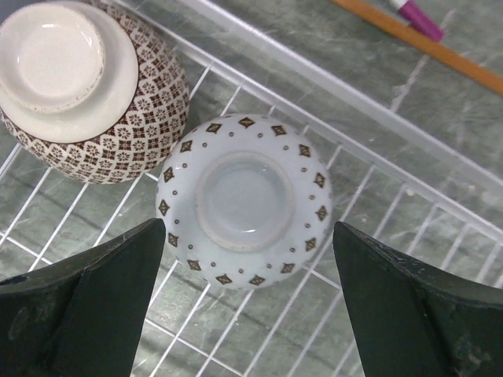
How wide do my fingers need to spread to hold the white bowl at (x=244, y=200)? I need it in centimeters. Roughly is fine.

10

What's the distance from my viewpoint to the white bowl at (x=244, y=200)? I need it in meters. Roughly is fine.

0.15

